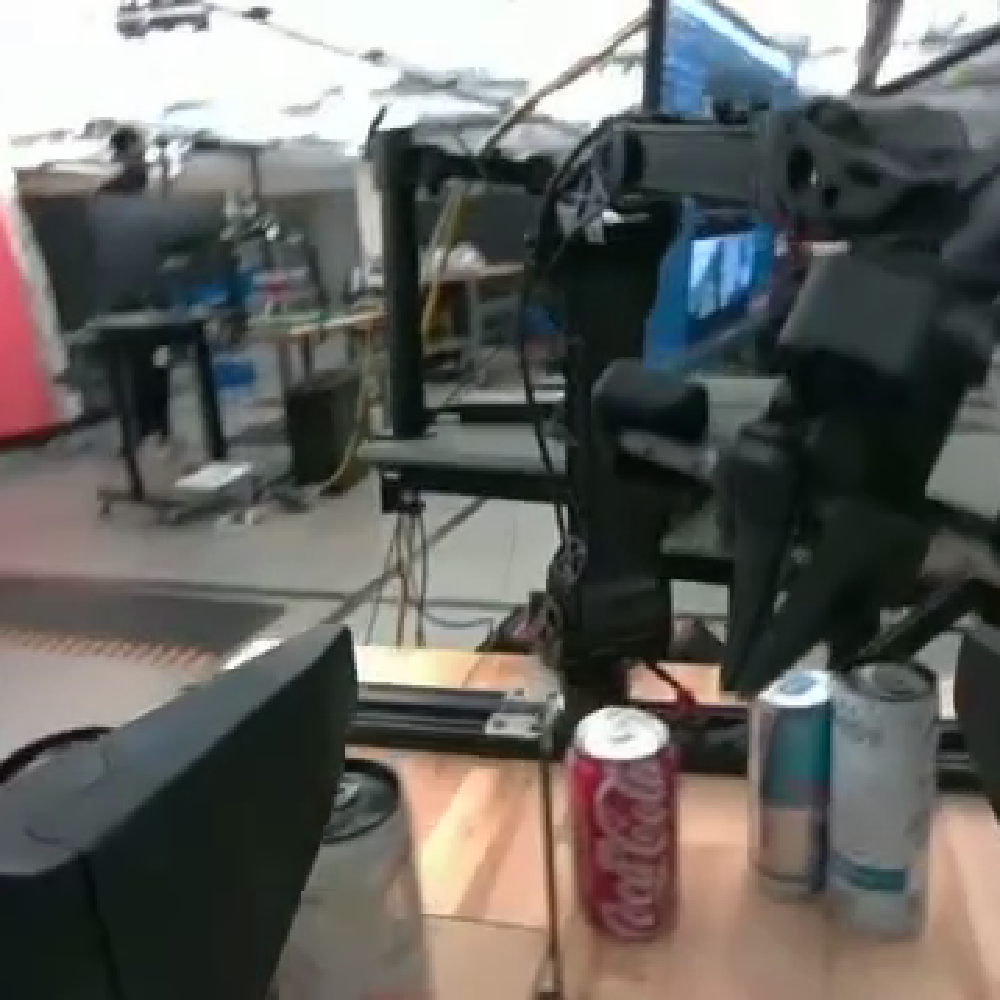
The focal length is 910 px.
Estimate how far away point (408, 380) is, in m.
1.196
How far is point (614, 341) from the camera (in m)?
0.609
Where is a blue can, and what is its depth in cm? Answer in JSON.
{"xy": [792, 781], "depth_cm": 53.5}
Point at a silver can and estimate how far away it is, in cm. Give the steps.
Location: (881, 795)
Opposite edges: (878, 934), (886, 664)
Size in pixels = √((886 - 878)² + (934 - 664)²) = 270 px
True size ≈ 15.9 cm
Distance = focal length × true size / size in pixels = 910 × 15.9 / 270 = 53.6 cm
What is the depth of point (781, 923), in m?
0.537
